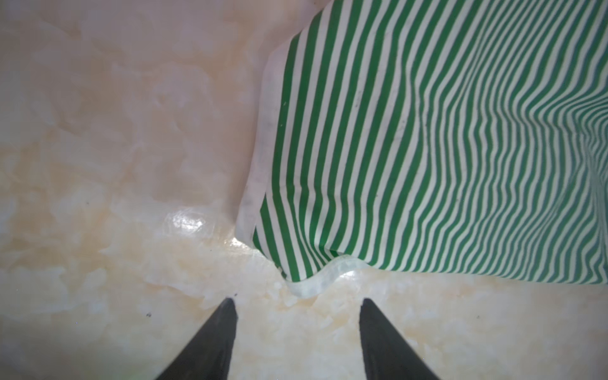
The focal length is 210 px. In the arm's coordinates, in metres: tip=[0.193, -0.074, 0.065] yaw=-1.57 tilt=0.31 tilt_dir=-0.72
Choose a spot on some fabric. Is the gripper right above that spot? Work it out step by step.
Fabric: pixel (431, 153)
Where the gripper would land: (278, 249)
Offset right in the image ≈ 0.111 m
Offset up in the image ≈ 0.060 m
Image right, in the arm's axes = (cos(yaw), sin(yaw)) = (cos(-1.57), sin(-1.57)) = (0.001, -1.000)
Image up, in the arm's axes = (-sin(yaw), cos(yaw)) = (1.000, 0.001)
Move = offset right × image right + offset up × image up = 0.111 × (0.001, -1.000) + 0.060 × (1.000, 0.001) = (0.060, -0.111) m
Target = tip + move = (0.193, -0.074) + (0.060, -0.111) = (0.253, -0.185) m
Distance to move = √(0.060² + (-0.111)²) = 0.126 m
Lined up (within 0.02 m)? 0.126 ≥ 0.02, so no
